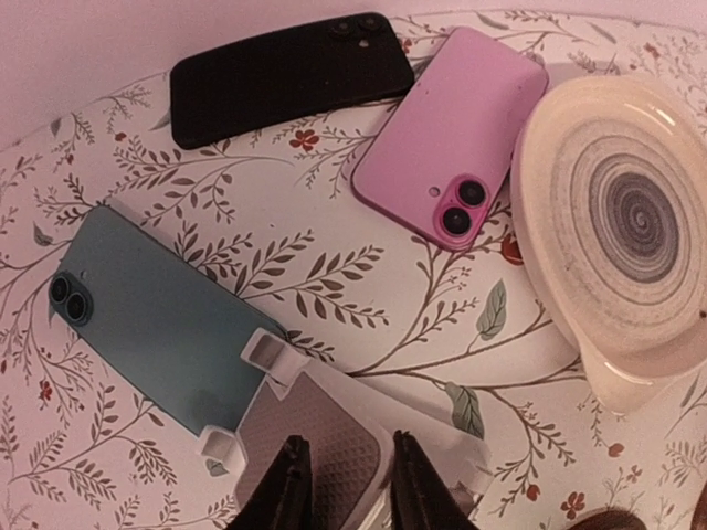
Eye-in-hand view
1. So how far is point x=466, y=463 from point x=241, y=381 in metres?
around 0.116m
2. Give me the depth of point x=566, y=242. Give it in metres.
around 0.175m
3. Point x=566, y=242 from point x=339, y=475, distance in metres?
around 0.161m
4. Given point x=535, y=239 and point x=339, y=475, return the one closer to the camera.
point x=339, y=475
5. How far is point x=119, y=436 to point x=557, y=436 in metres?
around 0.237m
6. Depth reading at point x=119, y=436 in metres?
around 0.166m
